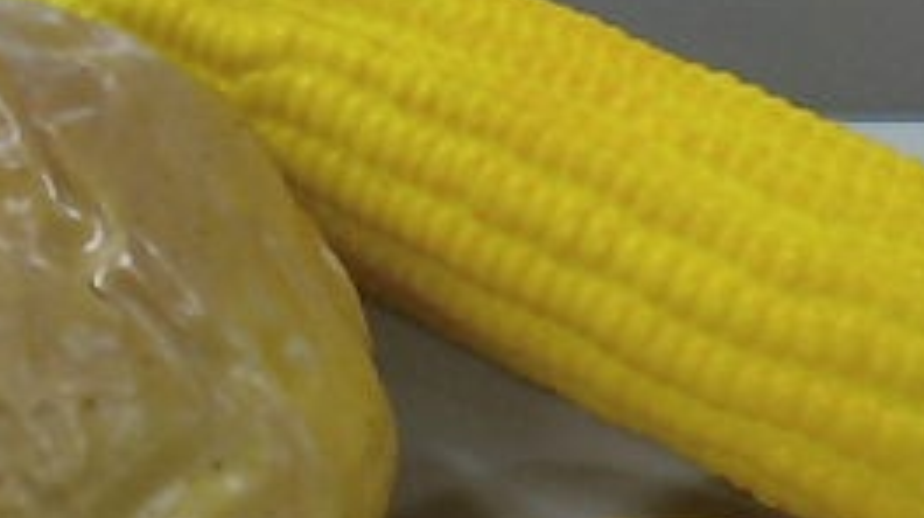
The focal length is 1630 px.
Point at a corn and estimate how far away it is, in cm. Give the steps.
Pixel: (768, 292)
Edges: (509, 366), (666, 53)
Size in the image = sqrt((666 - 509)**2 + (366 - 53)**2) = 350 px
Physical size ~ 4.8 cm
Depth = focal length * physical size / size in the image = 1630 * 4.8 / 350 = 22.4 cm
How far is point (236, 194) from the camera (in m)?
0.188
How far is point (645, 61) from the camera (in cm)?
22.2
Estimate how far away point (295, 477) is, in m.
0.177
